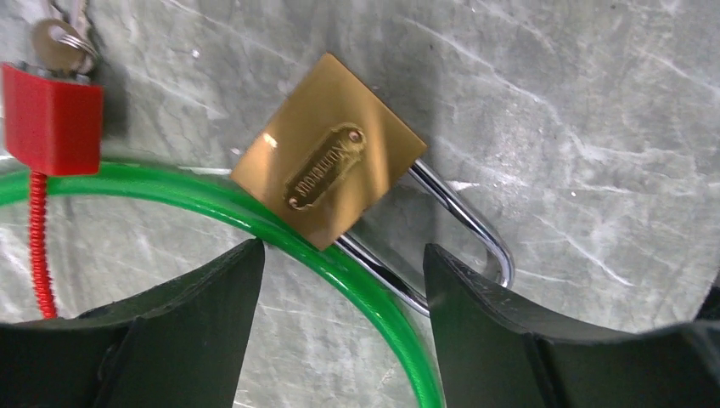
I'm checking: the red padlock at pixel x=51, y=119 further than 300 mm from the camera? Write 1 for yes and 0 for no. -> 0
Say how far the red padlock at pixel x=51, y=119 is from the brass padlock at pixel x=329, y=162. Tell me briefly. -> Somewhere around 90 mm.
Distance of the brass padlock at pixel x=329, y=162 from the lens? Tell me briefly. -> Looks like 120 mm.
